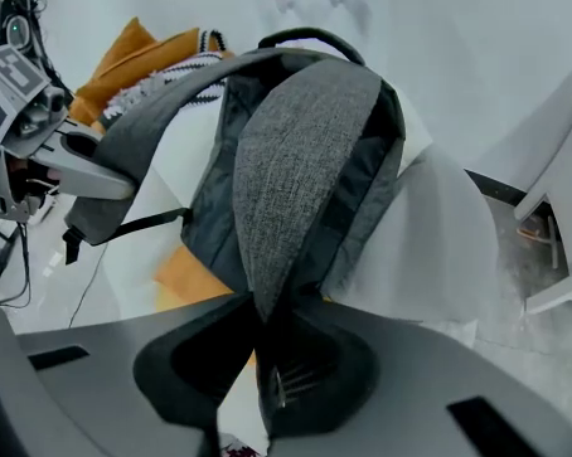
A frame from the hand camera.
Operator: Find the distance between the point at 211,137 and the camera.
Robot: 41.2 cm
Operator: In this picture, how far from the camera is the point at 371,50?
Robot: 26.3 cm
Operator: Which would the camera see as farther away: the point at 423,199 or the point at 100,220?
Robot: the point at 423,199
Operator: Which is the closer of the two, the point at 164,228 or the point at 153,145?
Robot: the point at 153,145
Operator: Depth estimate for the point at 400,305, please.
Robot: 27.2 cm
